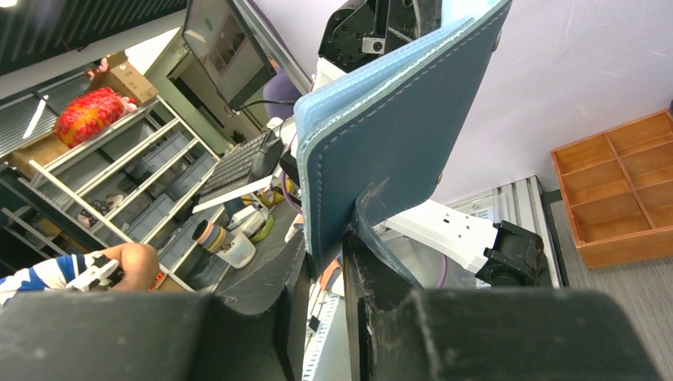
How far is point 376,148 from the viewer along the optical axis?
0.397 ft

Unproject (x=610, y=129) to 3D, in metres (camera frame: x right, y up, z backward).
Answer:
(0.499, 0.116, -0.609)

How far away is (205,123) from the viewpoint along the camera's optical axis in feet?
14.07

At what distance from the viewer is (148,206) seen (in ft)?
11.70

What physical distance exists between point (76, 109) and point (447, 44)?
154.97 inches

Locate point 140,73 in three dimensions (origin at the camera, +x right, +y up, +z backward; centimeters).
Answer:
(-209.5, 132.3, -371.1)

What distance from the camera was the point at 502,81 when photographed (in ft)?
2.03

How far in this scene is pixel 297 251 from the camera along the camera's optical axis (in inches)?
4.49

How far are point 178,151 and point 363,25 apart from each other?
408.6 centimetres

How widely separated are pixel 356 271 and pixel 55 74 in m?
4.56

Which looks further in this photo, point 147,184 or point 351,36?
point 147,184

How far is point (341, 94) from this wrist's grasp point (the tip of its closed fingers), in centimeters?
6.6

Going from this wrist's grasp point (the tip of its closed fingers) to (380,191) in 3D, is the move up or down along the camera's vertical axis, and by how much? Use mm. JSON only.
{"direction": "up", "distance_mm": 19}

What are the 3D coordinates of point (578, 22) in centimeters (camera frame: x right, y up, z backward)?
(38.5, 26.8, -53.0)

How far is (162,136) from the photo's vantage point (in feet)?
12.70

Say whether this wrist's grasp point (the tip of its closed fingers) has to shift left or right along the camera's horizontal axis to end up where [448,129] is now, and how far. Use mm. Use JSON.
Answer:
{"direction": "right", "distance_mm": 53}

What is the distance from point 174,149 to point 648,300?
419.6 cm

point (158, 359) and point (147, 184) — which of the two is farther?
point (147, 184)

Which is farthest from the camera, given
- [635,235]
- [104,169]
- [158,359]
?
[104,169]

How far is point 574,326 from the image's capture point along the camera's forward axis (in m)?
0.03

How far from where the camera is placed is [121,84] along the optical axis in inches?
140.67

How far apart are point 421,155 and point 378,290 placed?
8.2cm

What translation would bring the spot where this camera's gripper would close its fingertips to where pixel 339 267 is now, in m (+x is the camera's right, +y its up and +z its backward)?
(0.021, -0.163, -0.713)

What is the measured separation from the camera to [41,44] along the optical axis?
322.9cm

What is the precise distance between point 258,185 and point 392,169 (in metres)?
0.53

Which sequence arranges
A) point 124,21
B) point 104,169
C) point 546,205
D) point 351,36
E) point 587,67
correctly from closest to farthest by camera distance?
point 351,36 → point 587,67 → point 546,205 → point 104,169 → point 124,21

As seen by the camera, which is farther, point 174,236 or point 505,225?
point 174,236
